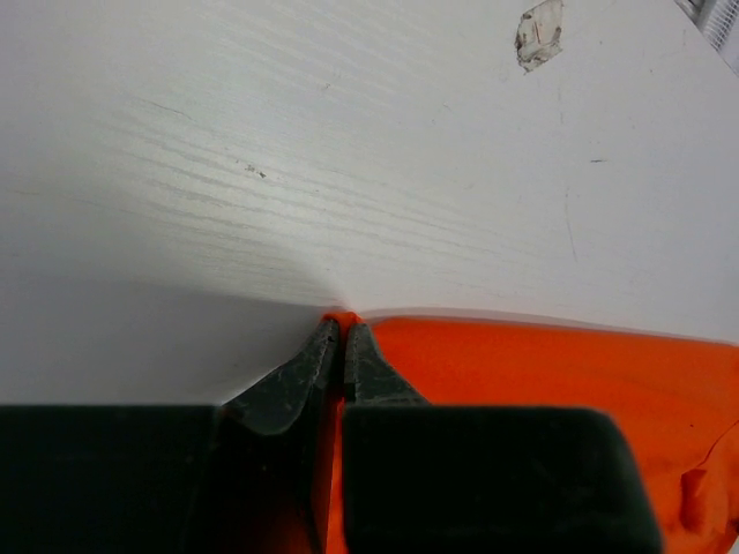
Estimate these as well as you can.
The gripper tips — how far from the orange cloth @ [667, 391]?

0.263 meters

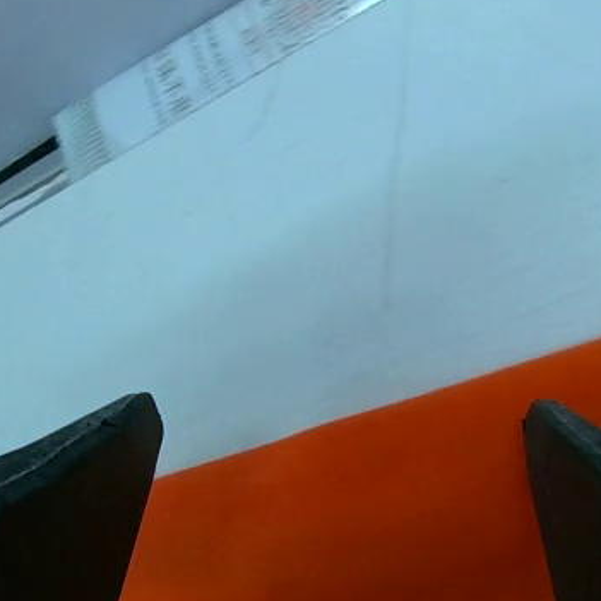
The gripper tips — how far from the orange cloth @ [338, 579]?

0.049 meters

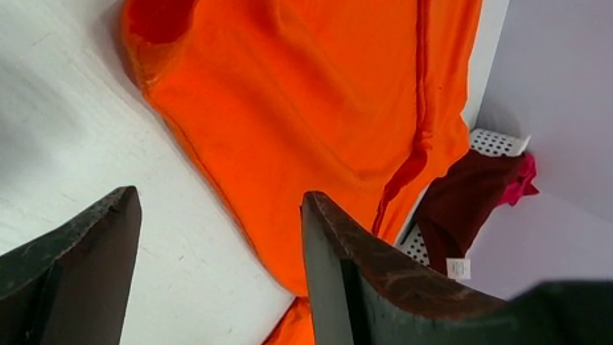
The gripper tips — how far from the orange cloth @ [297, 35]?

0.095 meters

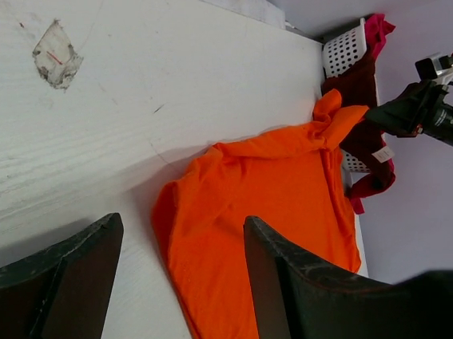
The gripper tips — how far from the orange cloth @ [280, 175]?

0.240 meters

